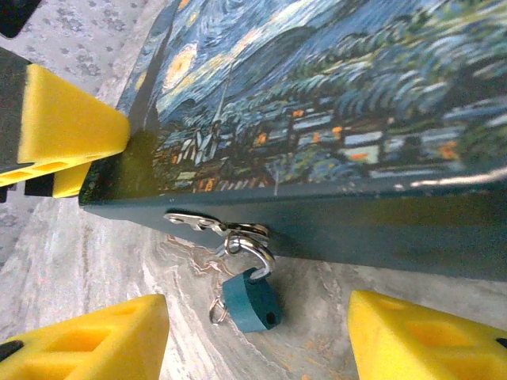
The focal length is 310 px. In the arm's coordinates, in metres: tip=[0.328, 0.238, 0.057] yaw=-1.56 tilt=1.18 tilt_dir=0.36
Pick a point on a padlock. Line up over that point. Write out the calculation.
Padlock: at (254, 309)
Going straight down, the gripper lands at: (327, 327)
Gap right in the image ~ -0.020 m
Gap up in the image ~ 0.006 m
Image right, in the arm's axes = (cos(yaw), sin(yaw)) = (cos(-1.56), sin(-1.56)) = (0.011, -1.000)
Image up, in the arm's axes = (-sin(yaw), cos(yaw)) = (1.000, 0.011)
Move = gap right * image right + gap up * image up = -0.020 * (0.011, -1.000) + 0.006 * (1.000, 0.011) = (0.006, 0.020) m
Goal = tip + move = (0.328, 0.238) + (0.006, 0.020) = (0.334, 0.258) m
Length of the move = sqrt(0.006**2 + 0.020**2) = 0.021 m
Already lined up (within 0.02 m)? 0.021 >= 0.02, so no
